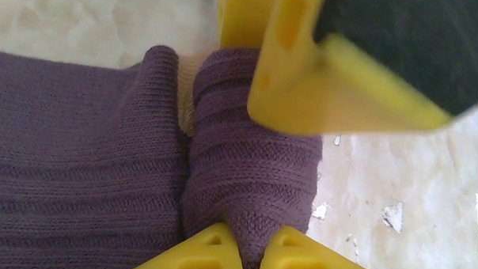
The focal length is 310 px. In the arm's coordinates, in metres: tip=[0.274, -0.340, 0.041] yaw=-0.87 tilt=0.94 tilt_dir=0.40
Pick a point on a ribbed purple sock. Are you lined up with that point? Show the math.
Ribbed purple sock: pixel (252, 182)
Spot straight below the gripper: (223, 250)
Offset right in the image ≈ -0.006 m, ignoring height (the point only appears right of the landing spot because of the viewpoint)
Offset up in the image ≈ 0.014 m
Image right, in the arm's axes = (cos(yaw), sin(yaw)) = (cos(-0.87), sin(-0.87)) = (0.645, -0.764)
Image up, in the arm's axes = (-sin(yaw), cos(yaw)) = (0.764, 0.645)
Move = offset right · image right + offset up · image up = -0.006 · (0.645, -0.764) + 0.014 · (0.764, 0.645) = (0.007, 0.014) m
Goal = tip + move = (0.274, -0.340) + (0.007, 0.014) = (0.281, -0.326) m
Length of the move = √(0.007² + 0.014²) = 0.016 m
Lined up (within 0.02 m)? 0.016 < 0.02, so yes
